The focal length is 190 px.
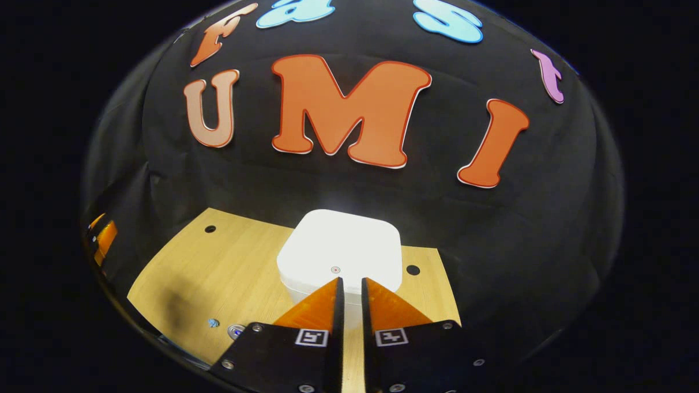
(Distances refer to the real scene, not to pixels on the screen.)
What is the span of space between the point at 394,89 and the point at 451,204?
392mm

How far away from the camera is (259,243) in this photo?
0.581 meters

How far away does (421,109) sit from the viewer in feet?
1.096

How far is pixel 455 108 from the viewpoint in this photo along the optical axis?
0.314 m

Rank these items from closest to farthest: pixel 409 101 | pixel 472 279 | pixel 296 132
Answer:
pixel 409 101
pixel 296 132
pixel 472 279

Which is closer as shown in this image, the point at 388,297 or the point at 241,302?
the point at 388,297

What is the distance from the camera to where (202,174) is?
1.729ft

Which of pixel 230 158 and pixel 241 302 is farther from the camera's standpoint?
pixel 230 158

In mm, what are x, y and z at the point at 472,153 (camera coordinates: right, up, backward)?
(305, 123, -373)

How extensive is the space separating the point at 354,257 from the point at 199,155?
62.7 cm

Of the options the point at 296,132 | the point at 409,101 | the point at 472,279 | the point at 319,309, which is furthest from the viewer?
the point at 472,279

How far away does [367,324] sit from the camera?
0.074 m

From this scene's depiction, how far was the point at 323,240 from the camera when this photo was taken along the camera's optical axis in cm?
30.4

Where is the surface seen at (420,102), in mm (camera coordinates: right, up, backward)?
(149, 227, -323)

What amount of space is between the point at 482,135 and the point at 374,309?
461 millimetres

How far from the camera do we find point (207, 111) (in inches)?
14.47

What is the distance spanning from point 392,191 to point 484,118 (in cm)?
32.9

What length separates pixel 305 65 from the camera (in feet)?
0.953

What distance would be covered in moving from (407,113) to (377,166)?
16.3cm

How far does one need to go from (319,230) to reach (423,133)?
32.3 centimetres

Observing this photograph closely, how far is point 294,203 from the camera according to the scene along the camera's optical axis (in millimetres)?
565

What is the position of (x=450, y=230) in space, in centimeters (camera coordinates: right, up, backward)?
(35.6, -13.5, -57.0)

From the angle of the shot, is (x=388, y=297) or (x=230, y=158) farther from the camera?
(x=230, y=158)
